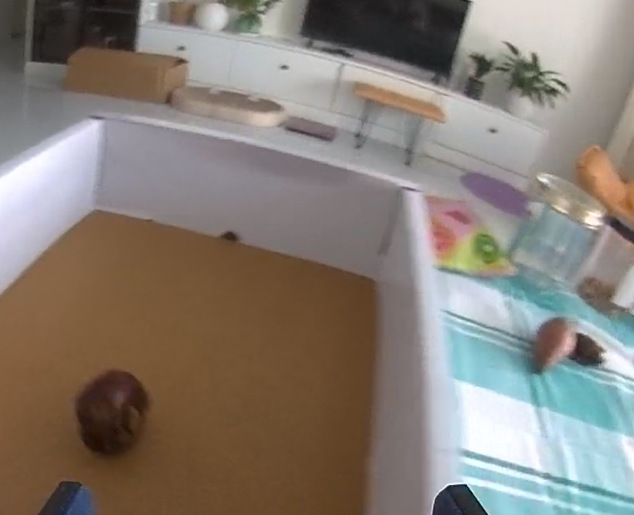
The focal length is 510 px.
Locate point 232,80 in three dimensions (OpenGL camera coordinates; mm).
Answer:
(-448, 1013, -2762)

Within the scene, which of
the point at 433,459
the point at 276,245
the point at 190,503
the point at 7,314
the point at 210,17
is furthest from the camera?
the point at 210,17

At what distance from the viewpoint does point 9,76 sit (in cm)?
279.4

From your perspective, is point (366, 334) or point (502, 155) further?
point (502, 155)

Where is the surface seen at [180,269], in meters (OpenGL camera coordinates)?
(-0.111, -0.008, -0.412)

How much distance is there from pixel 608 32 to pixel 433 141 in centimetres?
131.8

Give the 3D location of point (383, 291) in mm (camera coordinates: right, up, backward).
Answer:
(54, -27, -420)

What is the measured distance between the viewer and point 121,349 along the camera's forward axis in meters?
0.316

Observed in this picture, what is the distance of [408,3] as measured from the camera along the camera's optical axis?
101.67 inches

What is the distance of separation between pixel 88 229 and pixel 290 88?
2.486 meters

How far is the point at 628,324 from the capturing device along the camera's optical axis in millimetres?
592

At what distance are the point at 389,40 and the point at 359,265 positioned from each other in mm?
2568

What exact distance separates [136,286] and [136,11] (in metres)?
2.891

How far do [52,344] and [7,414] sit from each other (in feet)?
0.214

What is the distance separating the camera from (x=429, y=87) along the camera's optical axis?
8.639 feet

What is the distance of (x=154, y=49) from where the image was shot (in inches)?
107.19

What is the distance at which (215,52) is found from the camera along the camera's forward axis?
270.4 cm

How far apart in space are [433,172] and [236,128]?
3.289 ft

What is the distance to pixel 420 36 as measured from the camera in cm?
265.4

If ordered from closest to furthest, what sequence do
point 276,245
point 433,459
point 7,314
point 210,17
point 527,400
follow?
1. point 433,459
2. point 7,314
3. point 527,400
4. point 276,245
5. point 210,17

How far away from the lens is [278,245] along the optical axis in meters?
0.471

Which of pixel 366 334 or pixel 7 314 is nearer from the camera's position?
pixel 7 314

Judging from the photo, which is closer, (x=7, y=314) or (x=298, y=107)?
(x=7, y=314)
